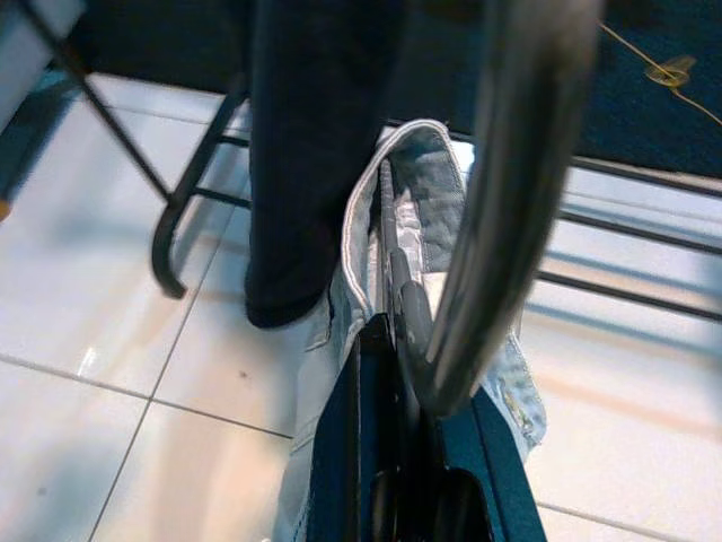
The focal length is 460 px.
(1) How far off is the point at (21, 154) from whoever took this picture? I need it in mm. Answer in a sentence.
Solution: The point at (21, 154) appears at a camera distance of 945 mm.
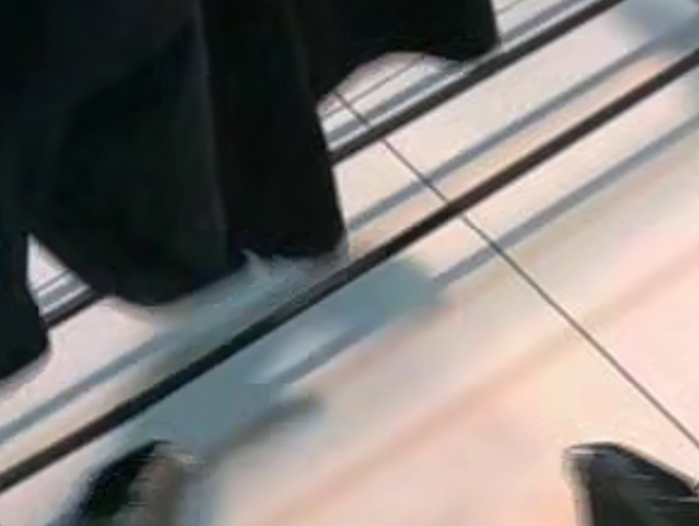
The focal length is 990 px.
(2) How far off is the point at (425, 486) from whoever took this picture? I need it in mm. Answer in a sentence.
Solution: The point at (425, 486) appears at a camera distance of 854 mm.
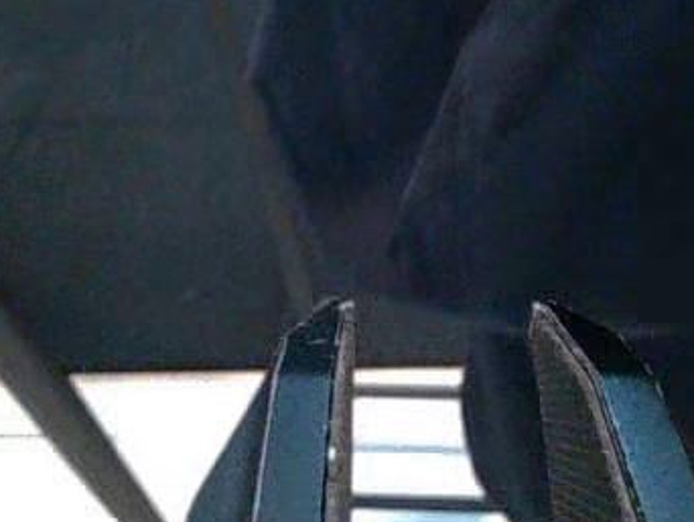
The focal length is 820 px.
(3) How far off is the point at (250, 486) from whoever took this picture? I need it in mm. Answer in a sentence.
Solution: The point at (250, 486) appears at a camera distance of 76 mm.
